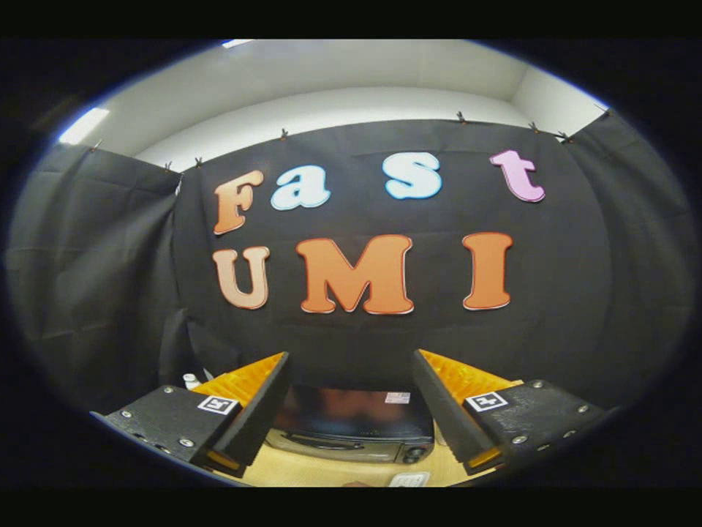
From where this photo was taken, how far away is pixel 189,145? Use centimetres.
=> 112.0 centimetres
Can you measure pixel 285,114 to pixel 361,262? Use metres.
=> 0.987 metres
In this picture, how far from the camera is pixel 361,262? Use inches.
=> 28.5 inches
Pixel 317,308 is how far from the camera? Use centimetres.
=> 75.7 centimetres
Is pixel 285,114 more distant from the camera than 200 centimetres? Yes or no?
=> no
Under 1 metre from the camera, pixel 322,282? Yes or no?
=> yes
